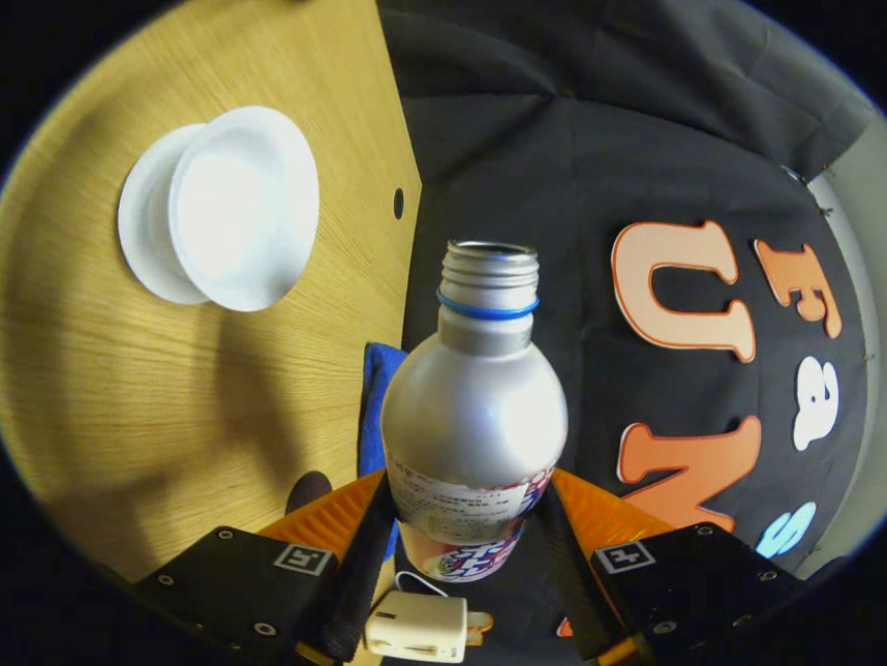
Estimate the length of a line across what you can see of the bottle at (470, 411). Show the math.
Actual size ≈ 5.3 cm
Edges: (381, 411), (566, 411)
Apparent size = 566 - 381 = 185 px
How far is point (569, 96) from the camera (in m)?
0.550
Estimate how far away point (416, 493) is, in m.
0.090
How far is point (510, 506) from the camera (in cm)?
8.9
